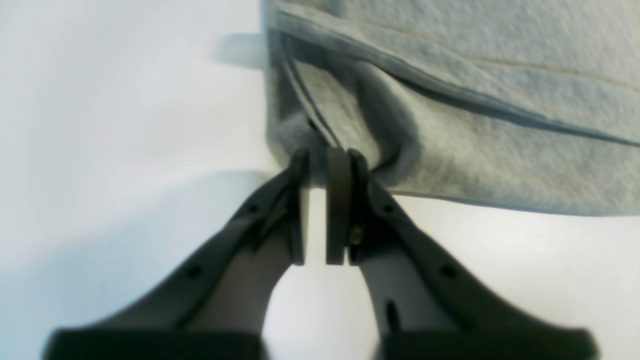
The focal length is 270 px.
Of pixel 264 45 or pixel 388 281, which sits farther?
pixel 264 45

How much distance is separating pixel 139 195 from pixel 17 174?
0.062 metres

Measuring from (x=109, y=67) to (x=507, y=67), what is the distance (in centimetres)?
22.7

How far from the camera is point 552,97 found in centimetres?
15.7

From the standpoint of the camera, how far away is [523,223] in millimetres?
142

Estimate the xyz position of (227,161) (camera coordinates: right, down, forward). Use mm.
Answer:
(-50, -11, 138)

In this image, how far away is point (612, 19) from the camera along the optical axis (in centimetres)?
17.7

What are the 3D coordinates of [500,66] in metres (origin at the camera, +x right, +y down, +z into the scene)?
(0.105, -0.070, 0.161)

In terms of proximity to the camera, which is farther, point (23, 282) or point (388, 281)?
point (23, 282)

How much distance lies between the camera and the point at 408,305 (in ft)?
0.218

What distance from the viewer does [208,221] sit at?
0.131 meters

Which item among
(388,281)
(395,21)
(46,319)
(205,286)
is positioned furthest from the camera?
(395,21)

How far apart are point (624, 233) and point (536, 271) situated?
0.191 feet

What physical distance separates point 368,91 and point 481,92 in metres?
0.064

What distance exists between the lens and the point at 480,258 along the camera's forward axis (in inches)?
5.34

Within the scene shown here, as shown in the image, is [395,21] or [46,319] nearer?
[46,319]

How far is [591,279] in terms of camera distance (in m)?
0.137

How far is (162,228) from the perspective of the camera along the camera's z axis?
0.130 m

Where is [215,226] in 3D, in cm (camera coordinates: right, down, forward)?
(-5.3, 2.1, 13.1)

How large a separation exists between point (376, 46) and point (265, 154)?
85 mm

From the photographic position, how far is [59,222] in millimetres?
128

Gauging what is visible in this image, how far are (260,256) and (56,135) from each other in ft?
0.464

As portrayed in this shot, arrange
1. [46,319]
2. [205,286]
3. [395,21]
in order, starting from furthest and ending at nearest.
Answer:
[395,21]
[46,319]
[205,286]
